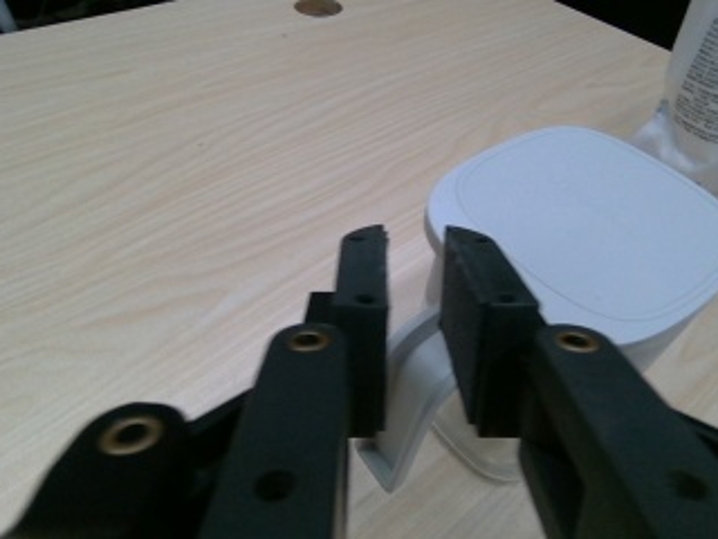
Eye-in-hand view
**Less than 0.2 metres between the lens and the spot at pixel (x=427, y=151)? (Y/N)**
N

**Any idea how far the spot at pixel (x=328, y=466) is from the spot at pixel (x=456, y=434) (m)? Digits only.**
0.159

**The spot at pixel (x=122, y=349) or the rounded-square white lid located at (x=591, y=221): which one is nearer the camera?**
rounded-square white lid located at (x=591, y=221)

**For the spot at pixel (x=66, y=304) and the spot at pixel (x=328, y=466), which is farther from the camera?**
spot at pixel (x=66, y=304)

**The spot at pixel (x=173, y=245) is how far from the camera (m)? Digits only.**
0.274

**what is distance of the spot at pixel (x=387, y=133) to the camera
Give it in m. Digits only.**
0.356

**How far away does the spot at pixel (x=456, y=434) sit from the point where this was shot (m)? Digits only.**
0.199

